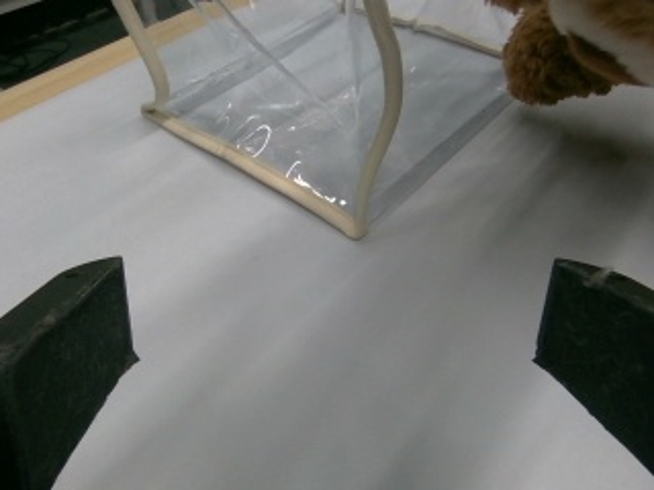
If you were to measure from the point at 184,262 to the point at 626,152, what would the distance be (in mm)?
292

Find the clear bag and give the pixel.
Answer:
(311,113)

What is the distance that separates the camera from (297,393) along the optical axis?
7.68 inches

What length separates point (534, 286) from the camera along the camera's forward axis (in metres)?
0.235

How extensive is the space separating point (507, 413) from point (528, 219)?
0.120m

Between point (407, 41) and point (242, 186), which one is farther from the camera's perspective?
point (407, 41)

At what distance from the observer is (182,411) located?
18.8cm

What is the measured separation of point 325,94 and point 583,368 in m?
0.311

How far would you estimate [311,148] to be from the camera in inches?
12.09

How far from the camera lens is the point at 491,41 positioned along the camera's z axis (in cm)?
40.1

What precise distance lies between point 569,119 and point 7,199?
39.0 cm

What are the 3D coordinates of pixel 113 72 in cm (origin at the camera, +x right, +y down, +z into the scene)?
(-18.8, -15.2, 37.6)

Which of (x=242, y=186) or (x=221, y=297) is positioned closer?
(x=221, y=297)

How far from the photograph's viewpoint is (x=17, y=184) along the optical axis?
0.930 feet

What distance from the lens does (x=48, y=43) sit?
2.079 metres

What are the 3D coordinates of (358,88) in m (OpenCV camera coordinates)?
(0.024, -0.124, 0.355)

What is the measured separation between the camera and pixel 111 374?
0.259 feet

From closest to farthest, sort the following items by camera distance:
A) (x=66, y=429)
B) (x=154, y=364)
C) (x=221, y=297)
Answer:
(x=66, y=429), (x=154, y=364), (x=221, y=297)
